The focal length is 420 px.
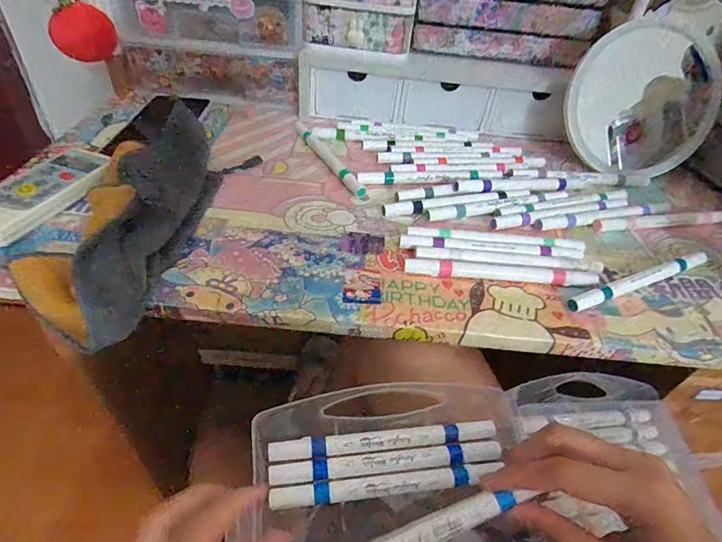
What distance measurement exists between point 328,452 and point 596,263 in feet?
0.904

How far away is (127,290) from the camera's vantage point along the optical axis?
30.0 centimetres

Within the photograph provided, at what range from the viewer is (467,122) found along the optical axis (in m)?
0.554

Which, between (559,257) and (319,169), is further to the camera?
(319,169)

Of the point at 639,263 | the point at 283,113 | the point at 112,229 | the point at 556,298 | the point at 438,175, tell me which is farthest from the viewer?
the point at 283,113

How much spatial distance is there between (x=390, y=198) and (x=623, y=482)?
30.1 centimetres

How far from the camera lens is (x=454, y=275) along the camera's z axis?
1.148ft

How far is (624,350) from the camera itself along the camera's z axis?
0.317 meters

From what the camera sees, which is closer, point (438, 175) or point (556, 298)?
point (556, 298)

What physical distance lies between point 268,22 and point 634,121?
56.1 cm

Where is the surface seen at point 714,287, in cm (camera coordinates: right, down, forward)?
(31.4, 1.4, 37.2)

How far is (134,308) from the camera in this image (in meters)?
0.301

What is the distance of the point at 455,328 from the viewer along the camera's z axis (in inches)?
12.36

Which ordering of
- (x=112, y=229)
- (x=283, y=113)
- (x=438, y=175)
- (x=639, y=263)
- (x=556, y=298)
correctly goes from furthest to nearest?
(x=283, y=113)
(x=438, y=175)
(x=639, y=263)
(x=556, y=298)
(x=112, y=229)

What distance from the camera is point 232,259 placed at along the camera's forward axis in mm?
347

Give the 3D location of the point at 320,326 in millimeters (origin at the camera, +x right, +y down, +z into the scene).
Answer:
(-30, 41, 311)

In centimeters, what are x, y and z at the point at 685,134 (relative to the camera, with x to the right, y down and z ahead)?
(42.3, -17.7, 54.4)

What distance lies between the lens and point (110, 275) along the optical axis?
0.294 meters

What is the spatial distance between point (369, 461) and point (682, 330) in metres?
0.263

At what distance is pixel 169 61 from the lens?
21.28 inches

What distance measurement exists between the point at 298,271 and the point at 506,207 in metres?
0.220

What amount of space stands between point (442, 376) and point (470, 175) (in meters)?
0.225

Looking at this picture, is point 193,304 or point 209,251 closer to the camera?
point 193,304
